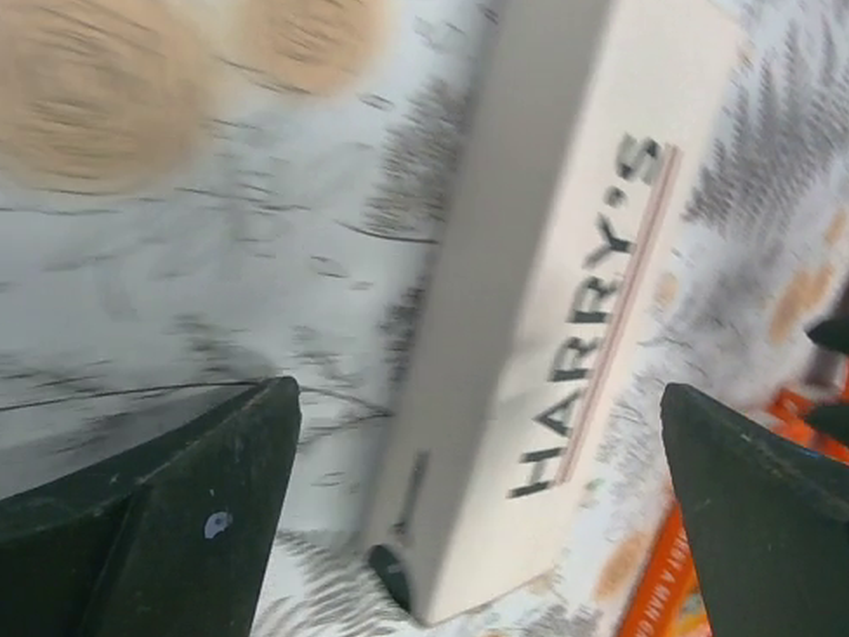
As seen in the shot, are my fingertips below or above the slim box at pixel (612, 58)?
below
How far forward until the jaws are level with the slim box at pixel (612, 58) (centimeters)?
4.9 cm
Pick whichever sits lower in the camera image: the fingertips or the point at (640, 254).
the fingertips
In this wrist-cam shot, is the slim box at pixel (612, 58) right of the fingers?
yes
